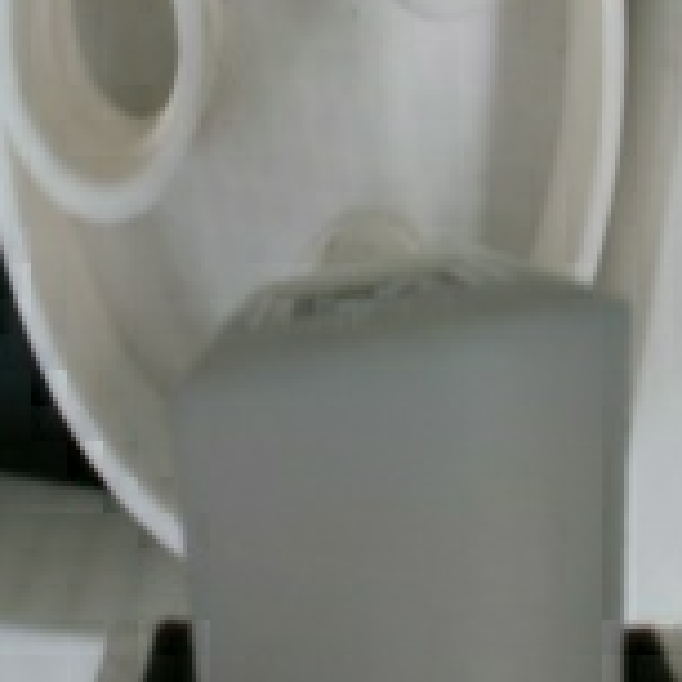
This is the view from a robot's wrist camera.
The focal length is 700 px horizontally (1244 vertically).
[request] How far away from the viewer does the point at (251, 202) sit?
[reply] It's about 13.5 cm away.
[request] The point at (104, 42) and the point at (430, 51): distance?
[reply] Around 6.1 cm, point to point.
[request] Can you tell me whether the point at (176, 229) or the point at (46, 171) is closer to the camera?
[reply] The point at (46, 171) is in front.
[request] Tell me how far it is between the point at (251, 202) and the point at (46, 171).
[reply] Close to 3.6 cm.
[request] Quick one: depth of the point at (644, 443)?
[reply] Maybe 12.3 cm.
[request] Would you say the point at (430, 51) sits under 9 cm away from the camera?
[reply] no
